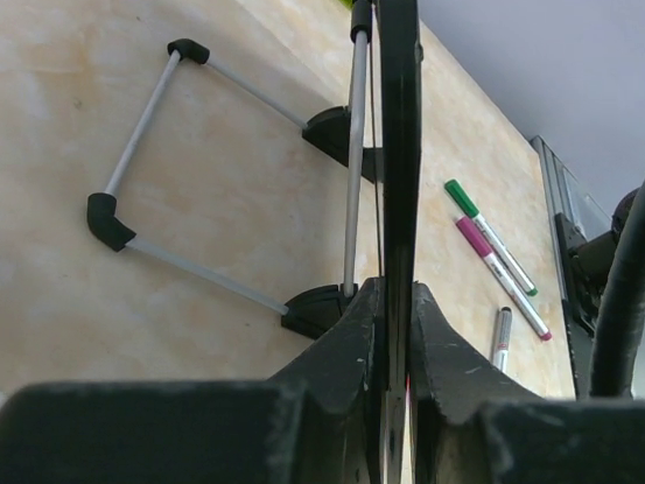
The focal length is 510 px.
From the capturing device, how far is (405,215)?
0.082 metres

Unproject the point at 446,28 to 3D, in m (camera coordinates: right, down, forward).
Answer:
(0.191, -0.329, 0.748)

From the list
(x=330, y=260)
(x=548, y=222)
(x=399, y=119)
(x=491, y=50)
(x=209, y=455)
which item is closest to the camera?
(x=209, y=455)

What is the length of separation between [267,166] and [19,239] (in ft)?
0.480

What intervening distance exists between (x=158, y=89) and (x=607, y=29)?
0.685m

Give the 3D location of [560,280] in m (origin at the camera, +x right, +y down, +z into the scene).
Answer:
(0.280, 0.046, 0.560)

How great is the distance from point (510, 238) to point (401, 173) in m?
0.486

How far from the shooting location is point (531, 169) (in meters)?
0.704

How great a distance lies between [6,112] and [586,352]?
20.64 inches

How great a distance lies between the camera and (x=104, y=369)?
199mm

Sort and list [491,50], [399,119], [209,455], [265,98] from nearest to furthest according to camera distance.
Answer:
[209,455], [399,119], [265,98], [491,50]

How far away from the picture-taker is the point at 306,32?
44.2 centimetres

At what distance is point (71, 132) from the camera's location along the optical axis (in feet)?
0.791

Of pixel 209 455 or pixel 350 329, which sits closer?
pixel 209 455

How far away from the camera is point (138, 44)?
0.296m

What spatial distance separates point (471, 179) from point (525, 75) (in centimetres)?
34.6

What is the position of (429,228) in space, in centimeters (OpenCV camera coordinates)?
(9.1, -1.2, 41.6)

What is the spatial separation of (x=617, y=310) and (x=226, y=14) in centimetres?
35.3

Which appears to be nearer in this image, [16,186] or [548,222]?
[16,186]

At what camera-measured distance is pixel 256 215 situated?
29.1 centimetres

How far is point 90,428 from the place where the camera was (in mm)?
36

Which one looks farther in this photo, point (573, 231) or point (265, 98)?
point (573, 231)

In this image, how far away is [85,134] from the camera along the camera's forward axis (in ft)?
0.803
